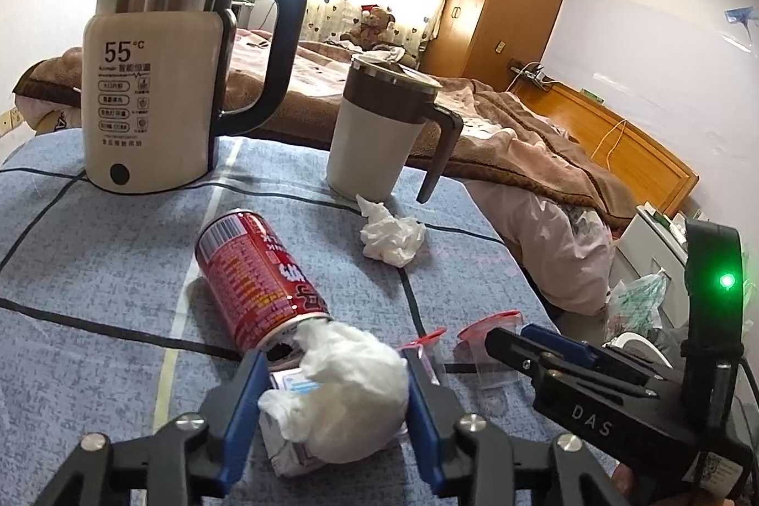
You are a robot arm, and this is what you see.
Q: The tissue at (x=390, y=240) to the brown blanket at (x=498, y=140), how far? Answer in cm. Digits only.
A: 77.1
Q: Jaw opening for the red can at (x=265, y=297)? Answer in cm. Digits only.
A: 4.7
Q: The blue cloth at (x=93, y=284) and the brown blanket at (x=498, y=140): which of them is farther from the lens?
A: brown blanket
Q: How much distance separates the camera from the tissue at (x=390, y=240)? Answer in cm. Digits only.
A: 25.1
